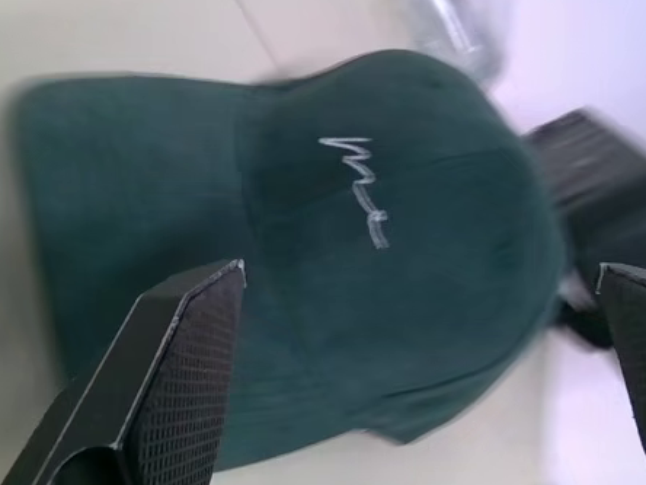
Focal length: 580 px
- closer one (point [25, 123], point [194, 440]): point [194, 440]
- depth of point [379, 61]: 24.4 centimetres
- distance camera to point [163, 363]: 6.6 centimetres
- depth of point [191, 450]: 7.3 centimetres
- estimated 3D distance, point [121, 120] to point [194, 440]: 15.4 centimetres
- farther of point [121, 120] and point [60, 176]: point [121, 120]
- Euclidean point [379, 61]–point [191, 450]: 20.3 centimetres
